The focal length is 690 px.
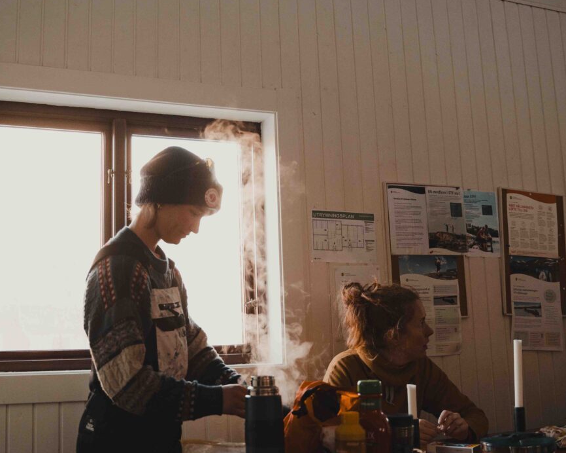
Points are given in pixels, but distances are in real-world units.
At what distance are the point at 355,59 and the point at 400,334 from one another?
53.3 inches

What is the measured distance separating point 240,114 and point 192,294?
31.7 inches

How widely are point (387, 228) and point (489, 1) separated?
4.63 feet

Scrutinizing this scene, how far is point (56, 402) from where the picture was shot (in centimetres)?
246

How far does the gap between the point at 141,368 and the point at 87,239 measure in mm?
1190

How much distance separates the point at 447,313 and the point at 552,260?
0.71 meters

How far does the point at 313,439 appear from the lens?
157 cm

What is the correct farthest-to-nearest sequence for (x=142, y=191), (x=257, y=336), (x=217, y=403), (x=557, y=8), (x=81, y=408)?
1. (x=557, y=8)
2. (x=257, y=336)
3. (x=81, y=408)
4. (x=142, y=191)
5. (x=217, y=403)

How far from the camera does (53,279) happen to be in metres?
2.70

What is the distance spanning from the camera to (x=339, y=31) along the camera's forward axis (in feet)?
10.6

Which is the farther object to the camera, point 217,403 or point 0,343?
point 0,343

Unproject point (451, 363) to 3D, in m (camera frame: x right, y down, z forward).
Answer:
(0.77, 0.62, 3.15)

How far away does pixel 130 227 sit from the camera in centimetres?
208

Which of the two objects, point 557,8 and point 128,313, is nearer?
point 128,313

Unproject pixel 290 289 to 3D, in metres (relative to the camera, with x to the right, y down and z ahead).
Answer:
(0.03, 0.26, 2.89)

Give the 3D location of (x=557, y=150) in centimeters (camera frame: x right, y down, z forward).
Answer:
(143, -39, 363)

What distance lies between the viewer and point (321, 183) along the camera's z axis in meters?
3.05

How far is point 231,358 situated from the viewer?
2.85 metres

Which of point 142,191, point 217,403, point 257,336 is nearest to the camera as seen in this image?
point 217,403

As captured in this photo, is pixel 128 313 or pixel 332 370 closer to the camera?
pixel 128 313

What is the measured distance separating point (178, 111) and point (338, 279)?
994mm

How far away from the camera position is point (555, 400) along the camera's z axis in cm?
335

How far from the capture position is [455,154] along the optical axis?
336 centimetres
